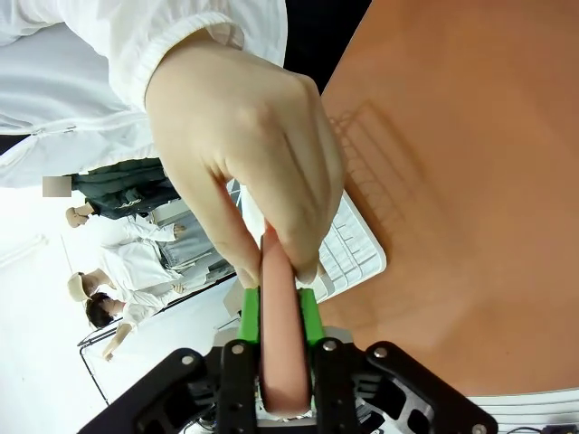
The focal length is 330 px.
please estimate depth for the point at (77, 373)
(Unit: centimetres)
around 351.4 cm
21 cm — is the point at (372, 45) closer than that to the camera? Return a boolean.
false
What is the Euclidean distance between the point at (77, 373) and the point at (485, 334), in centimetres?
around 487.2 cm
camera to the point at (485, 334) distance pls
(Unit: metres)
around 0.409 m
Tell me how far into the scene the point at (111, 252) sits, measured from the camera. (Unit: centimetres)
around 168.6 cm
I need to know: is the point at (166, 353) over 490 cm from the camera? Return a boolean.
false
